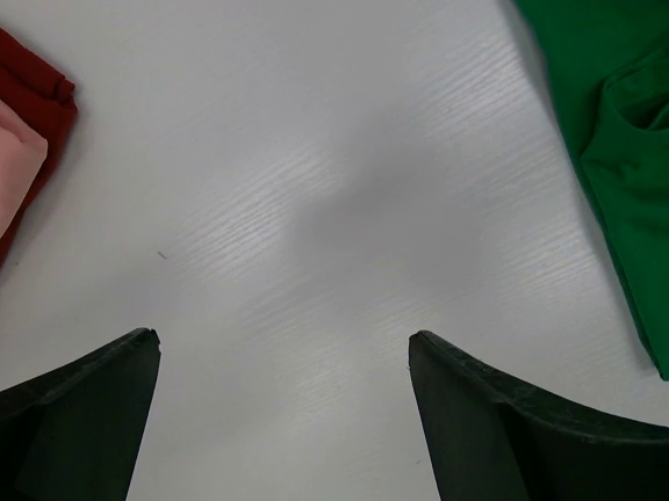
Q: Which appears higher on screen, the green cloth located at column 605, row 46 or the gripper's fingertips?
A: In the image, the green cloth located at column 605, row 46 appears higher than the gripper's fingertips.
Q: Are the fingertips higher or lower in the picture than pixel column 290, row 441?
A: The fingertips are higher in the picture.
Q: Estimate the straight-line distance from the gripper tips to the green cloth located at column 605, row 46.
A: My estimate: 9.3 inches.
